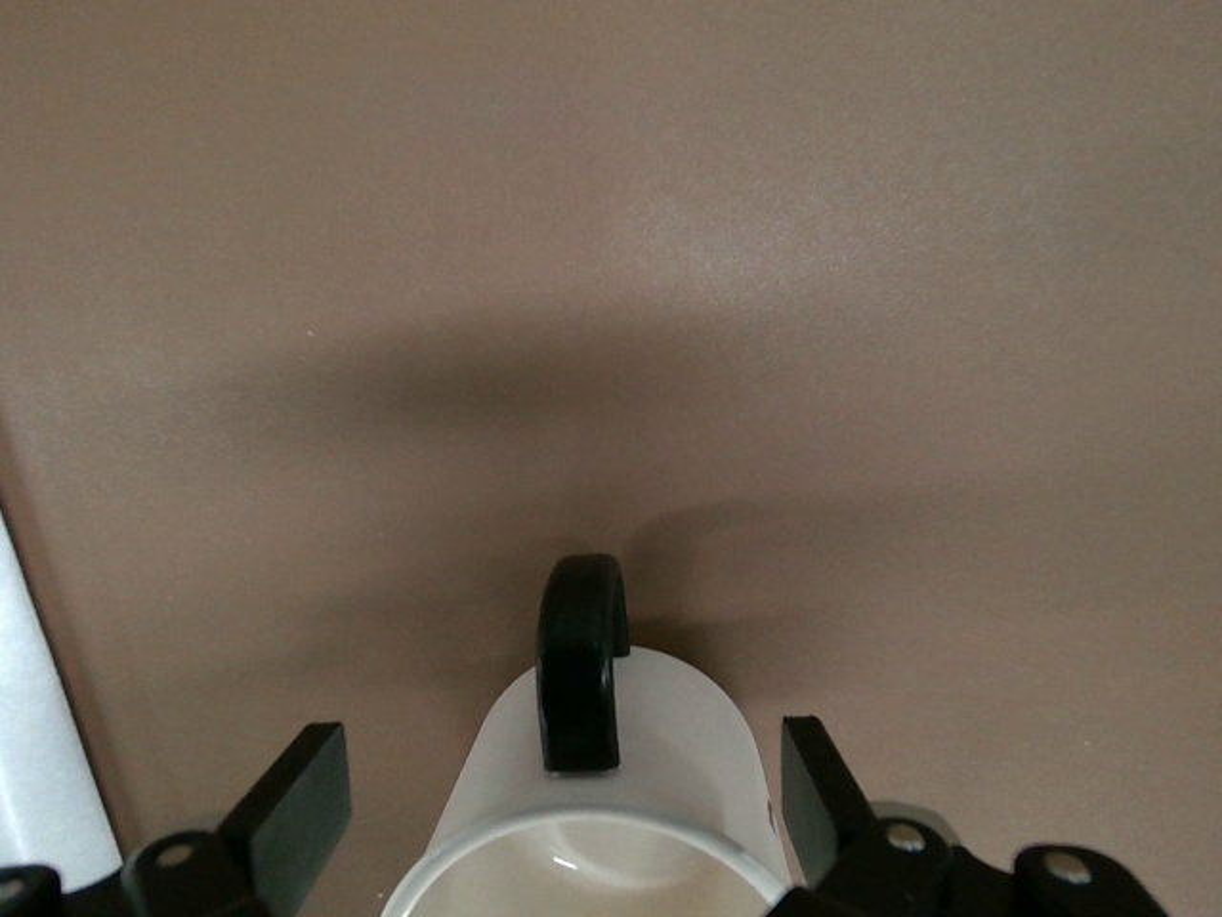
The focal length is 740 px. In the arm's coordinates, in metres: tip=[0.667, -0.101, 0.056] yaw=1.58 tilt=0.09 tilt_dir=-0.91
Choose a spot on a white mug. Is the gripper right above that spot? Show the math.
White mug: pixel (638, 812)
Spot straight below the gripper: (567, 730)
Gap right in the picture ≈ 0.017 m
Gap up in the picture ≈ -0.008 m
Picture right, in the arm's axes = (cos(yaw), sin(yaw)) = (cos(1.58), sin(1.58)) = (-0.009, 1.000)
Picture up, in the arm's axes = (-sin(yaw), cos(yaw)) = (-1.000, -0.009)
Move = gap right × picture right + gap up × picture up = 0.017 × (-0.009, 1.000) + (-0.008) × (-1.000, -0.009) = (0.008, 0.017) m
Target = tip + move = (0.667, -0.101) + (0.008, 0.017) = (0.675, -0.084) m
Distance to move = √(0.008² + 0.017²) = 0.019 m
Lined up (within 0.02 m)? 0.019 < 0.02, so yes
